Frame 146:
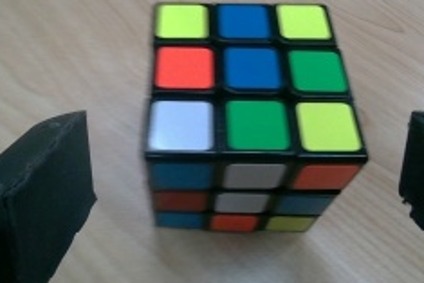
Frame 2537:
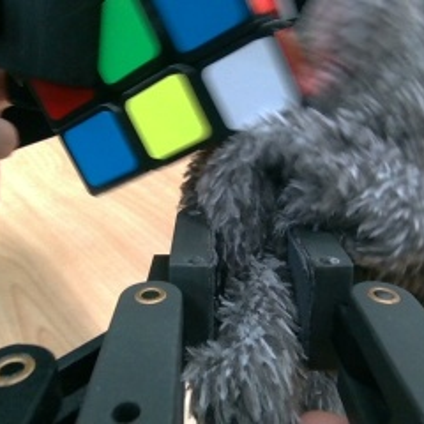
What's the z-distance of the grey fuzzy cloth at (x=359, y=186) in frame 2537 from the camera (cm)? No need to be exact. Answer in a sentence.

Relative to the camera, the grey fuzzy cloth at (x=359, y=186) in frame 2537 sits at a depth of 10 cm.

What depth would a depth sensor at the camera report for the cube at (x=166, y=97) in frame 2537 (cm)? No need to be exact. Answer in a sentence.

The distance between the lens and the cube at (x=166, y=97) in frame 2537 is 8 cm.

